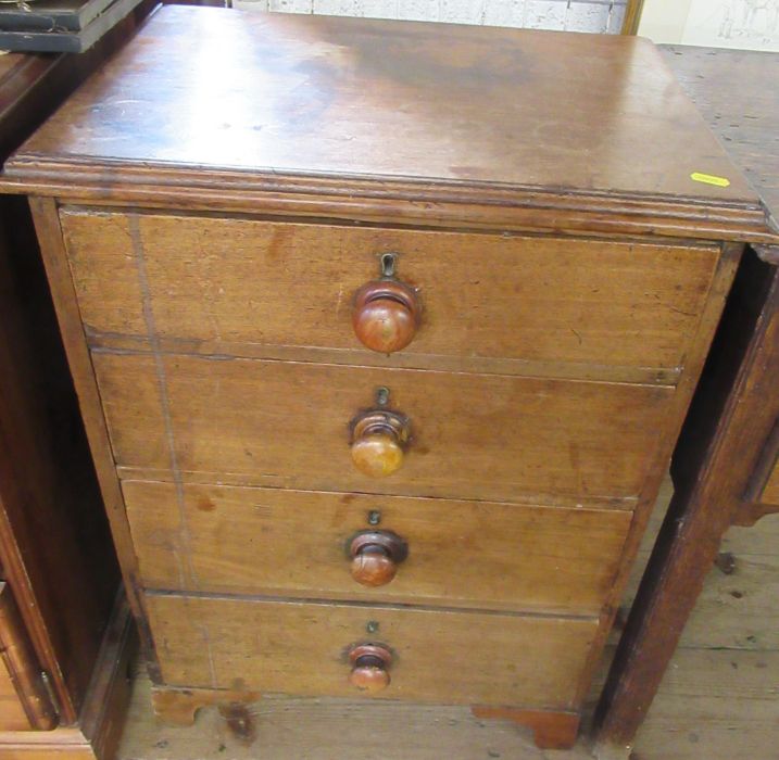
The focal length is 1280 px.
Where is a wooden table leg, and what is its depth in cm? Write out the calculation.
Position in the image: (699, 498)
Opposite edges: (612, 755), (773, 268)
Span in pixels = sqrt((773 - 612)**2 + (755 - 268)**2) = 513 px
Real span ~ 48.8 cm
Distance from the camera = focal length * real span / span in pixels = 1280 * 48.8 / 513 = 121.8 cm
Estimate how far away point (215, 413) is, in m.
1.182
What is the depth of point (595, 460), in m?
1.196
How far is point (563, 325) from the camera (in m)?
1.105
